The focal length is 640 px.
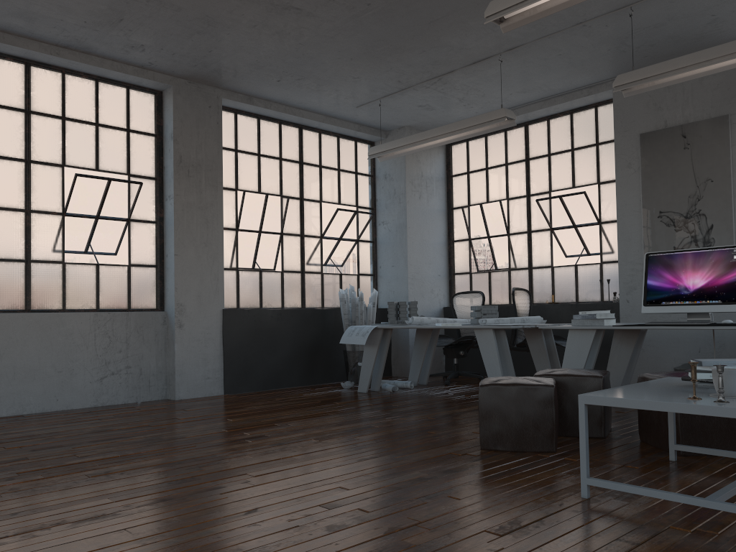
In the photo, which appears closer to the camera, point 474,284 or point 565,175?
point 565,175

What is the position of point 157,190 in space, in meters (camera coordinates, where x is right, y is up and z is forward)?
(-2.16, 1.06, 6.53)

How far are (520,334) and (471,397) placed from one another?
46.0 inches

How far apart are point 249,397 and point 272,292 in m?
1.46

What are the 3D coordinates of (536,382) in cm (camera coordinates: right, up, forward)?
(100, -52, 377)

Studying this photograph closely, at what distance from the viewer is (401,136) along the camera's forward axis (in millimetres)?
8324

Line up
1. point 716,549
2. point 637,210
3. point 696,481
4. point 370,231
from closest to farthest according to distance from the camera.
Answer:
1. point 716,549
2. point 696,481
3. point 637,210
4. point 370,231

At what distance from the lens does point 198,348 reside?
257 inches

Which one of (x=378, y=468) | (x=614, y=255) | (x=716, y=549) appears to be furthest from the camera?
(x=614, y=255)

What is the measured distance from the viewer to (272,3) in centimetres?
499

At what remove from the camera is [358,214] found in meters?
8.08

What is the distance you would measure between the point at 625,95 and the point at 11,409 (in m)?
5.82

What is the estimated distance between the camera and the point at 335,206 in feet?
74.8

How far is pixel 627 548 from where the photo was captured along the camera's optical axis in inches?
85.1

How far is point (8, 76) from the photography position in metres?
5.65

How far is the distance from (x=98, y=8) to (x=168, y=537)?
4.35 m

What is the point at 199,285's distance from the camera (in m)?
6.56

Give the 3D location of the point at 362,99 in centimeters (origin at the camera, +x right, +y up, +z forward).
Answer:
(-6, 221, 724)

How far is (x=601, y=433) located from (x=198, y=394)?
4.06m

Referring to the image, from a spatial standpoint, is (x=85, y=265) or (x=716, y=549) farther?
(x=85, y=265)

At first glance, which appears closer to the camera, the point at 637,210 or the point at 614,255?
the point at 637,210

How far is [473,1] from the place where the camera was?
5018mm

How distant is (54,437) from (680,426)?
4.02 metres
